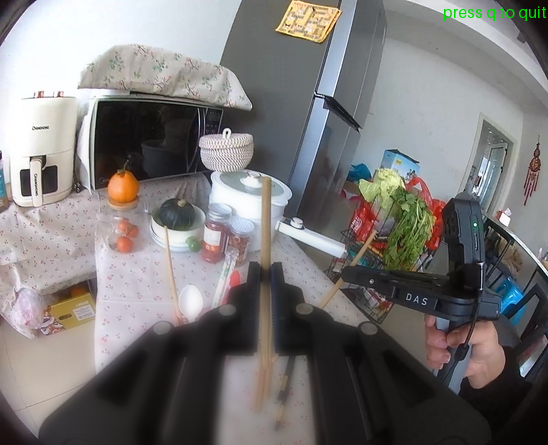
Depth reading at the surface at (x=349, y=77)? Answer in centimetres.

68.3 cm.

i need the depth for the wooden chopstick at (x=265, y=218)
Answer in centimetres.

14.7 cm.

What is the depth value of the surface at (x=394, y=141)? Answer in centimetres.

235.5 cm.

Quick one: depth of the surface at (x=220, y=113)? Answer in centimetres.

67.4 cm.

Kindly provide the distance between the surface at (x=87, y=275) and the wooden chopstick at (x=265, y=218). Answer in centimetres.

67.7 cm.

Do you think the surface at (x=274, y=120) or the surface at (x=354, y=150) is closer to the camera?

The surface at (x=274, y=120).

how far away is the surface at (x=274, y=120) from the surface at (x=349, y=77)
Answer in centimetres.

37.9 cm.

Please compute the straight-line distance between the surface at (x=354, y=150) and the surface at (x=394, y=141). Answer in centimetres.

167.0 cm.

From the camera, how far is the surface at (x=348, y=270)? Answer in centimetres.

21.3 cm.

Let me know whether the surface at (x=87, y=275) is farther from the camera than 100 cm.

No.

